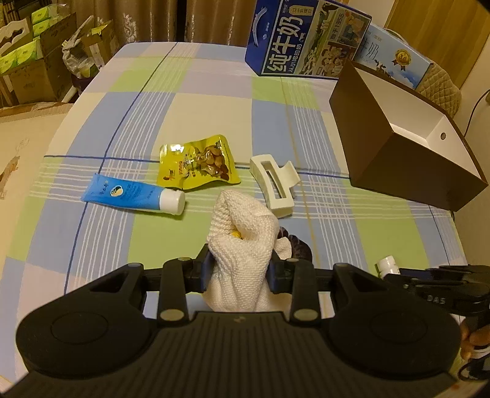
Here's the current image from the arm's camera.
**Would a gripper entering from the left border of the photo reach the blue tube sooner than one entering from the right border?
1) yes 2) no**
1) yes

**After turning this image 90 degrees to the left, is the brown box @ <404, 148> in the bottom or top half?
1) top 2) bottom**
1) top

